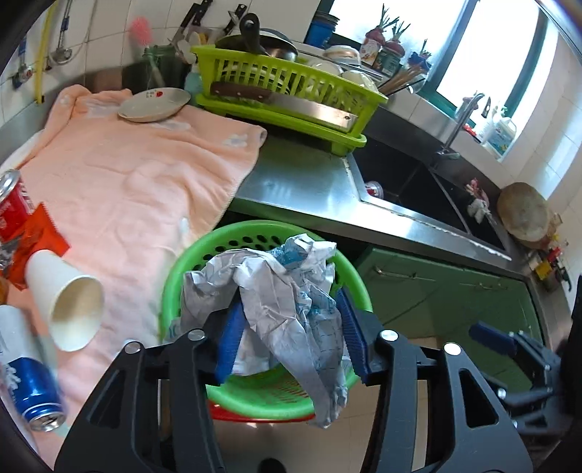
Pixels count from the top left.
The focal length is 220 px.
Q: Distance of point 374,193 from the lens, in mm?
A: The camera is 671 mm from point 374,193.
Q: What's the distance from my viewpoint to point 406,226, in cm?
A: That's 40.4 cm.
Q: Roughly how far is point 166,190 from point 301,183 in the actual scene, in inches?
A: About 8.6 in apart.
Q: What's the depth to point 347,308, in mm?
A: Its depth is about 99 mm.
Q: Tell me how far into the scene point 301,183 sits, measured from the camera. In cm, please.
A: Looks like 37.8 cm.
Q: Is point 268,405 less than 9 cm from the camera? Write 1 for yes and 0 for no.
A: 0
